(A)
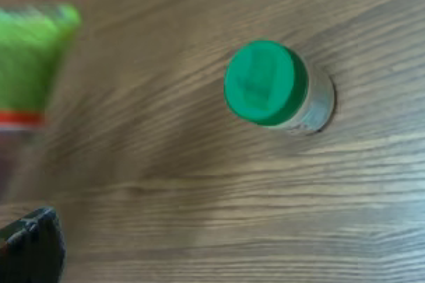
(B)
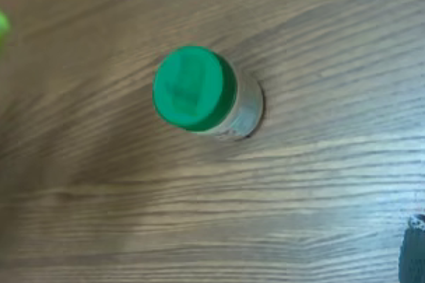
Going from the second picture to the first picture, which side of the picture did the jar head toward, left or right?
Right.
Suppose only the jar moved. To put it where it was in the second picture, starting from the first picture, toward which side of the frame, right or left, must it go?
Left.
